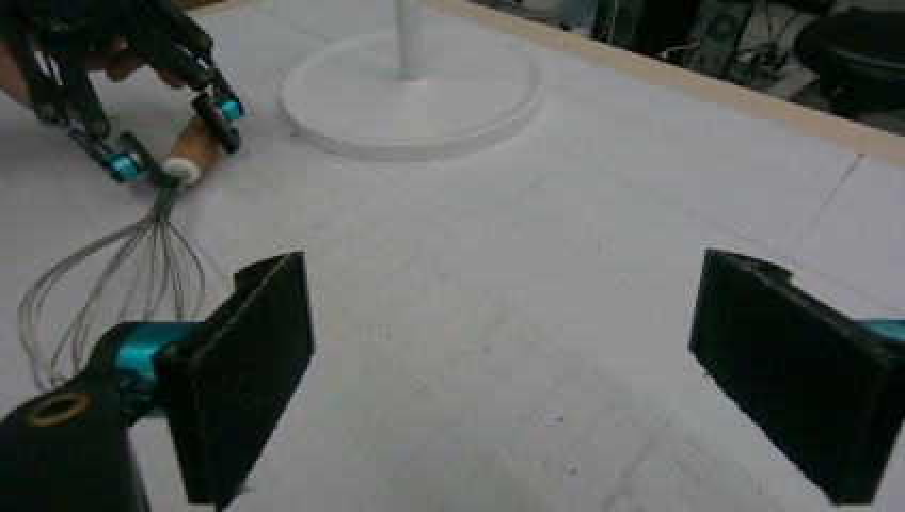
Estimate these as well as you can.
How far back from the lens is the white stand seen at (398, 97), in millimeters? 346mm.
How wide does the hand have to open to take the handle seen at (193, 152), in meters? 0.022m.
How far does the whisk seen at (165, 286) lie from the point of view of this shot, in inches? 9.2in.
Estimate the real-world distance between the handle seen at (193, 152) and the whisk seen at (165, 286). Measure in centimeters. 9.5cm.
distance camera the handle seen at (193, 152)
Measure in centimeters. 28.3cm.
